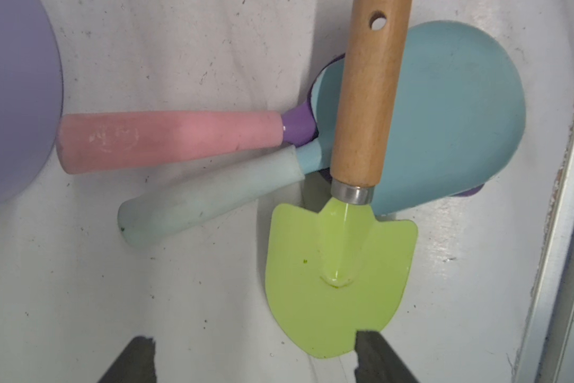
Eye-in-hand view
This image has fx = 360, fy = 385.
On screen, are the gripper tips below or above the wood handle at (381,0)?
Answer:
Below.
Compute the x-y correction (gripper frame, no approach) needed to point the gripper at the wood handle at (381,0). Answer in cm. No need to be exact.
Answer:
5 centimeters to the right and 7 centimeters up.
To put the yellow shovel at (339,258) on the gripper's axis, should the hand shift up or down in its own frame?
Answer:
Down.
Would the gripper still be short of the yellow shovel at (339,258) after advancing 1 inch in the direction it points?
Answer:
Yep.
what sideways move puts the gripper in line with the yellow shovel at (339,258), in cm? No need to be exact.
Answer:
5 centimeters to the right.
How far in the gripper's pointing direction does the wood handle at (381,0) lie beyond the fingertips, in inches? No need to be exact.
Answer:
3 inches.
